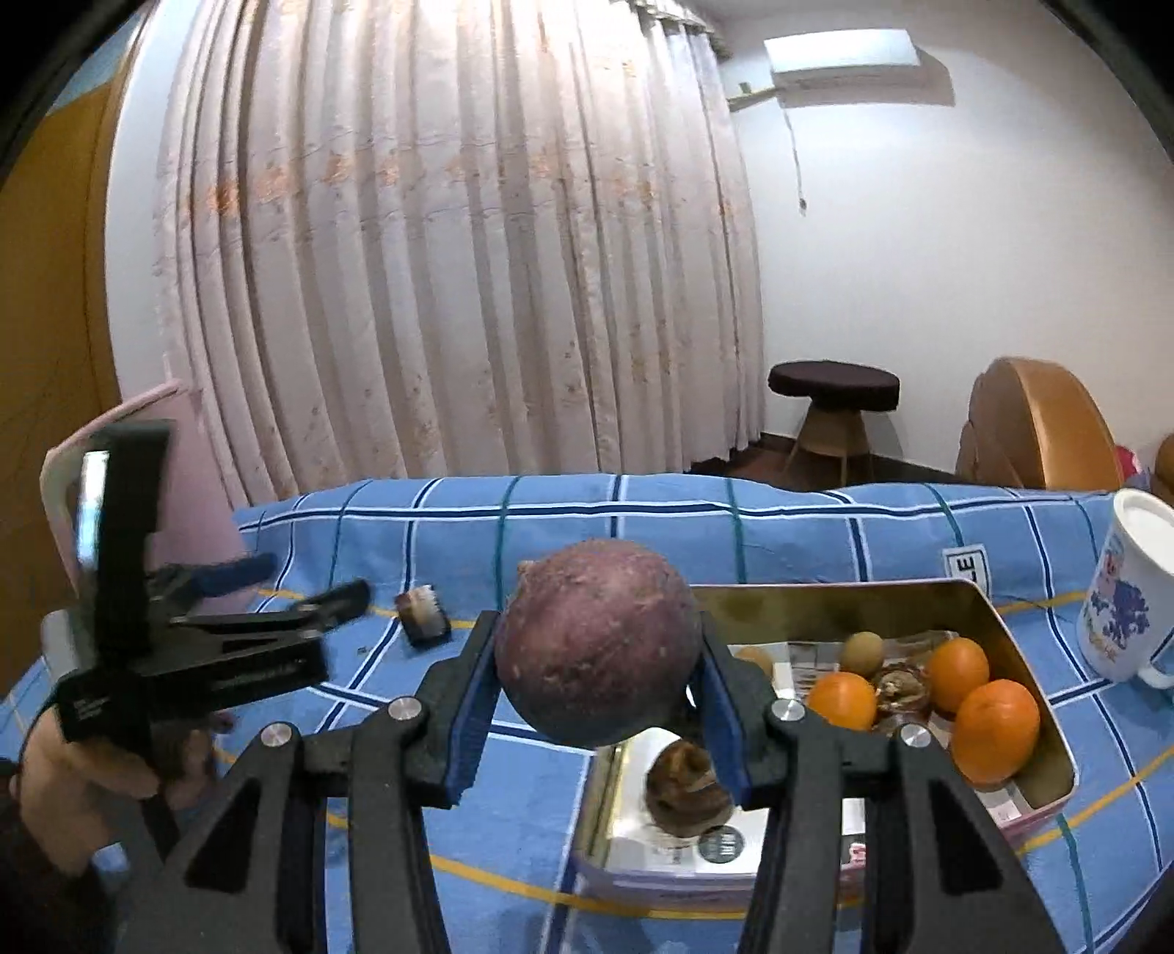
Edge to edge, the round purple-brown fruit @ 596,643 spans four centimetres.
